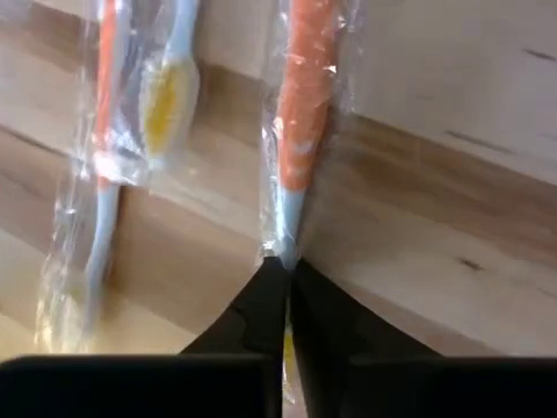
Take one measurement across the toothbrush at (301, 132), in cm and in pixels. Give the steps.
Actual size ~ 1.2 cm
Opposite edges: (276, 129), (320, 135)
Apparent size = sqrt((320 - 276)**2 + (135 - 129)**2) = 44 px
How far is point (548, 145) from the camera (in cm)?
8.1
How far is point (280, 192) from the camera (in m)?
0.104
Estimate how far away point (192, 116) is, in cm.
10.8
